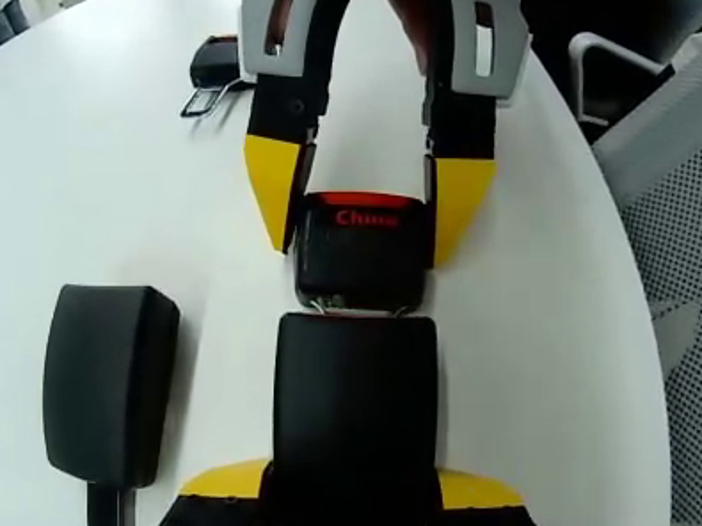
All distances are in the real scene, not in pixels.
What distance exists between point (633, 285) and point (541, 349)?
0.076 meters

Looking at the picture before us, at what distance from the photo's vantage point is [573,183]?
7.46 inches

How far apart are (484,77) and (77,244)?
205 millimetres

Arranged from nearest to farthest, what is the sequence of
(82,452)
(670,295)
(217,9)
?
(82,452) < (670,295) < (217,9)

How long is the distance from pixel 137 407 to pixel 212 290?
60 millimetres

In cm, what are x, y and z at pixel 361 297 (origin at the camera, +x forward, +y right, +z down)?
(13.4, 0.4, 1.2)

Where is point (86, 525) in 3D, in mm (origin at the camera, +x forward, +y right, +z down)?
(98, -111, 107)

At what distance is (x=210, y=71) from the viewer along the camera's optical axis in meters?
0.205

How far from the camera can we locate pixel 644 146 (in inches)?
6.80

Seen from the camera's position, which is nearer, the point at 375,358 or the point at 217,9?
the point at 375,358

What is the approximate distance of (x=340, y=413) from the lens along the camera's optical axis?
96mm

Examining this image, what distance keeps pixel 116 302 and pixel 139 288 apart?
0.034 feet

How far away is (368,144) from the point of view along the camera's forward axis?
7.69 inches

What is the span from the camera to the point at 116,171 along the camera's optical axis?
188 millimetres

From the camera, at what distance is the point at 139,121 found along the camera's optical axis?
21.1 centimetres

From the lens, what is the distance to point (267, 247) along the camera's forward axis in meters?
0.162

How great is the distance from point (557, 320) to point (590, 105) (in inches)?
31.85

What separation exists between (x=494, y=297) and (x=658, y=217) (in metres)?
0.133

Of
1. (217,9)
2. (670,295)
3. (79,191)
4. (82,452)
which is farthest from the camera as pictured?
(217,9)

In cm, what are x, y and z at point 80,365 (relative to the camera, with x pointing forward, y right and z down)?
(10.5, -9.6, 3.5)

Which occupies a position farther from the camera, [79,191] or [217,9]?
[217,9]

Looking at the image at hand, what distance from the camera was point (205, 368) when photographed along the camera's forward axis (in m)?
0.135

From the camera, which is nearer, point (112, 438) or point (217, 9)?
point (112, 438)
